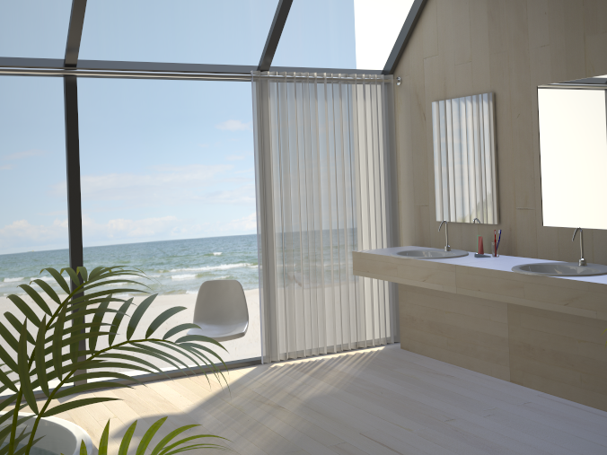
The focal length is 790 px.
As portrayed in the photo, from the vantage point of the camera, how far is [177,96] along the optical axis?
614 inches

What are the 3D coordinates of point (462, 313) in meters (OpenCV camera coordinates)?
(1.08, 0.58, 5.45)

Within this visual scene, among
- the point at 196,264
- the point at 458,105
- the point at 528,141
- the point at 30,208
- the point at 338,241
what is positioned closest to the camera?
the point at 528,141

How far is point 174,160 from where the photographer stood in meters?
15.7

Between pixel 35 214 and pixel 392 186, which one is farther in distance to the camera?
pixel 35 214

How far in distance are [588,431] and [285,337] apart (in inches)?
90.1

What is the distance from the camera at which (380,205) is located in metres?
6.08

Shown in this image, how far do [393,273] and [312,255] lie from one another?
0.68 metres

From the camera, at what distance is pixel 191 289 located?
15.9 meters

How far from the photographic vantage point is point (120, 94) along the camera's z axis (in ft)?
50.2

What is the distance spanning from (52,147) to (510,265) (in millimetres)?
11954

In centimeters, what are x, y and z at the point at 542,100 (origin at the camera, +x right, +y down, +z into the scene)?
(147, -78, 482)

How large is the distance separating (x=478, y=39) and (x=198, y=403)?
9.75 ft

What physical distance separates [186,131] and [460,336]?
11.1 metres

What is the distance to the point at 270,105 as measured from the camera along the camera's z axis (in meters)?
5.68

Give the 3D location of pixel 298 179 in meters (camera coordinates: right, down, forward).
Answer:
(-0.04, -0.35, 5.74)

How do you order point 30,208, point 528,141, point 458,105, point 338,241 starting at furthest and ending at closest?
point 30,208 → point 338,241 → point 458,105 → point 528,141

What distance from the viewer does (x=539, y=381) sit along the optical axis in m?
4.85

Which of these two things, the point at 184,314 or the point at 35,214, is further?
the point at 184,314

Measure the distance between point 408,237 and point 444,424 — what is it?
211cm

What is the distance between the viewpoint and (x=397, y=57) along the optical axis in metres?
6.08

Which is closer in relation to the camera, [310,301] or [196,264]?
[310,301]

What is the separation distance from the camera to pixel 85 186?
49.8 feet
